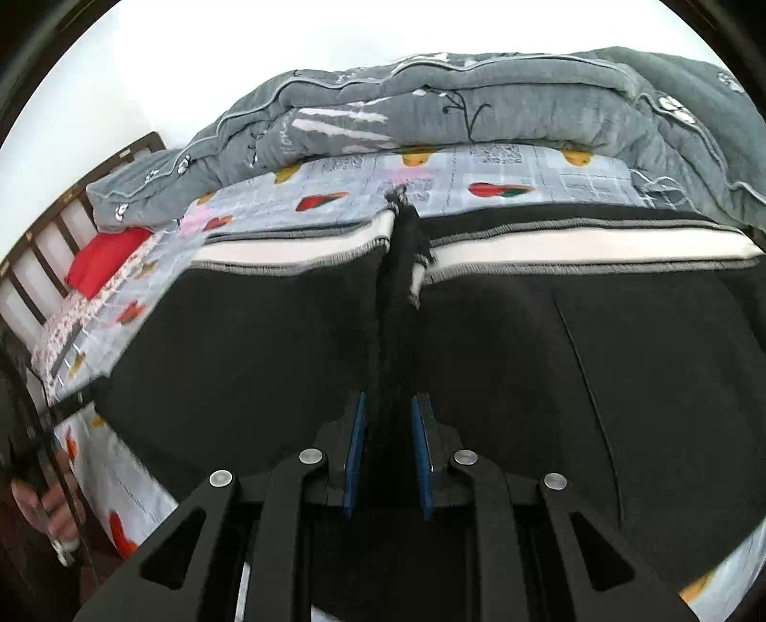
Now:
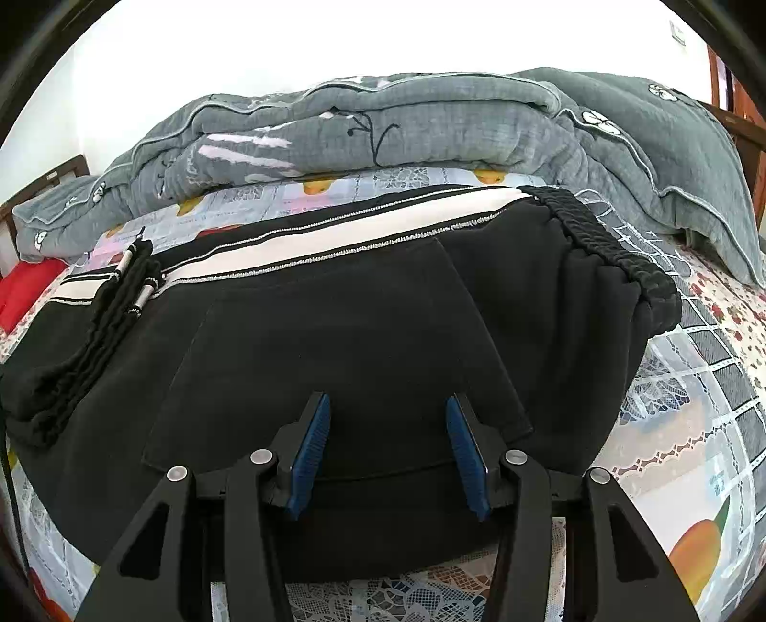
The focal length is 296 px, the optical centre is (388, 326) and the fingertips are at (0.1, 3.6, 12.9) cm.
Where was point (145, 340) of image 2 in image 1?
[268, 309]
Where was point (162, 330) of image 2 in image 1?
[284, 303]
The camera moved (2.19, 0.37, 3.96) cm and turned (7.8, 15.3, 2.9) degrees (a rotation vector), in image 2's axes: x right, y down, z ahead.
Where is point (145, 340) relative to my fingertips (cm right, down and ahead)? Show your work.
In image 1: (268, 309)
Lens distortion: too large to triangulate
Estimated depth ≈ 15.4 cm
Right of the camera ≈ -16.9 cm
Down from the camera ≈ 1.0 cm
Offset = (right, down, depth) − fingertips = (-16.9, 1.0, 15.4) − (0.1, 3.6, 12.9) = (-17.0, -2.6, 2.5) cm
Between the fingers? no
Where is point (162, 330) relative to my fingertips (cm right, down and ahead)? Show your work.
In image 1: (284, 303)
Lens distortion: too large to triangulate
Estimated depth ≈ 16.1 cm
Right of the camera ≈ -15.7 cm
Down from the camera ≈ 0.3 cm
Offset = (right, down, depth) − fingertips = (-15.7, 0.3, 16.1) − (0.1, 3.6, 12.9) = (-15.8, -3.3, 3.2) cm
Between the fingers? no
